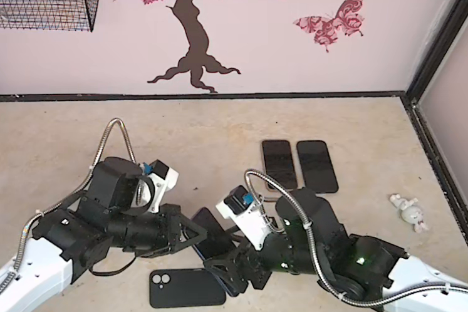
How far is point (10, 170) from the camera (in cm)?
108.6
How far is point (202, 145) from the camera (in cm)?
113.9
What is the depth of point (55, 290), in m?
0.530
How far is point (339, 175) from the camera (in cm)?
106.7
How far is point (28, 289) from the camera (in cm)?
49.5
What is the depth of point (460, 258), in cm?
95.9
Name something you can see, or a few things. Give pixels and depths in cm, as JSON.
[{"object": "small white figurine", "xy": [411, 213], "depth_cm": 97.9}]
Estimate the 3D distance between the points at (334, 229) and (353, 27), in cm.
72.3
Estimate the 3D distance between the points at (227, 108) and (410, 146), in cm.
47.0
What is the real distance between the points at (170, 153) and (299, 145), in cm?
32.1
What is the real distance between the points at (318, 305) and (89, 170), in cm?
57.6
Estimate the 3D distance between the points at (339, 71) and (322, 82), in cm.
5.4
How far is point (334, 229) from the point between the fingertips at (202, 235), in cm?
23.1
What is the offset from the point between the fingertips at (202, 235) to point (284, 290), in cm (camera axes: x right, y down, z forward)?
17.0, 14.0, 15.1
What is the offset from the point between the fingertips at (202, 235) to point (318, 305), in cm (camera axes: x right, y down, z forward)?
23.2, 16.2, 12.8
